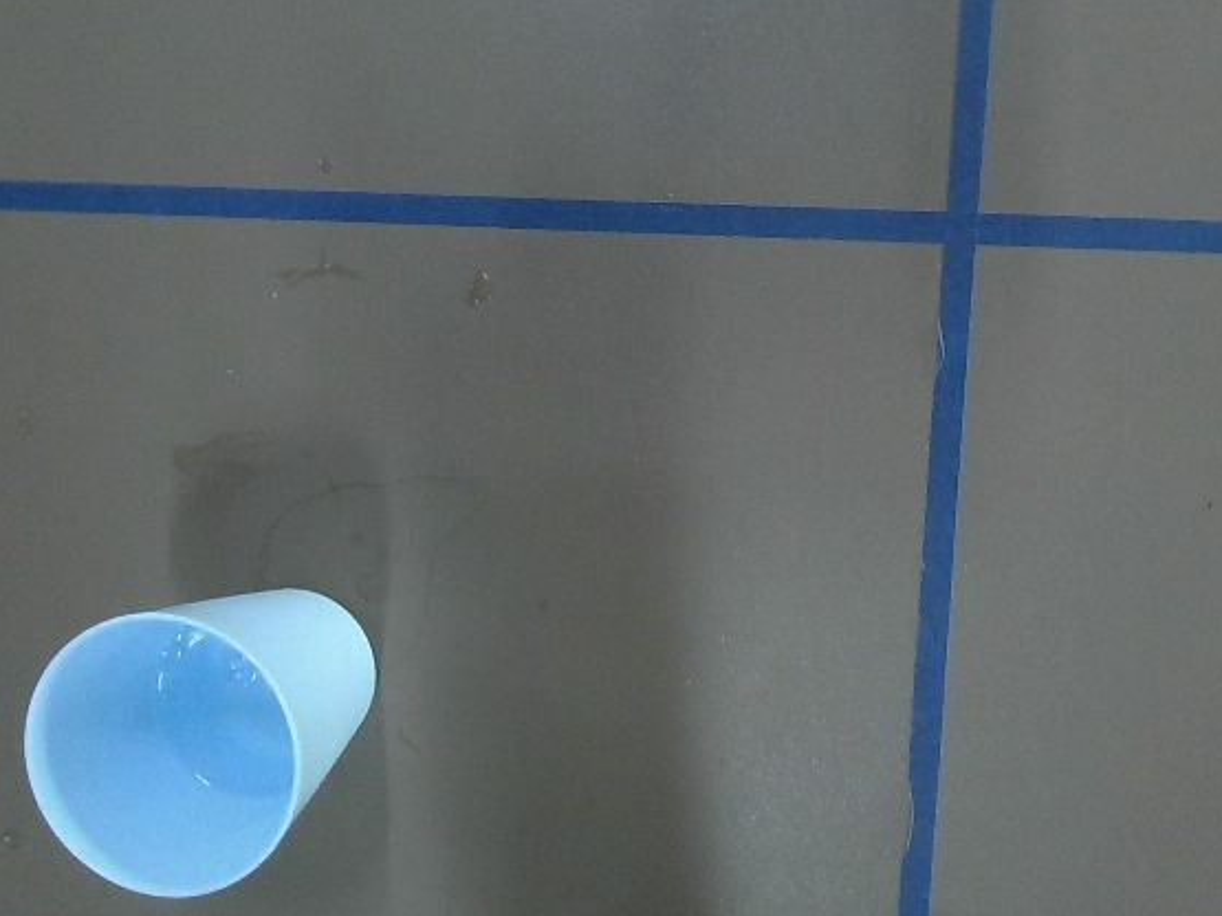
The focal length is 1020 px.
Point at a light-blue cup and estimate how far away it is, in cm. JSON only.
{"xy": [186, 725], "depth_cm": 32.5}
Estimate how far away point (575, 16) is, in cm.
32.9
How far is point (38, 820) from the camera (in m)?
0.36
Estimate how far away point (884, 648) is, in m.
0.33
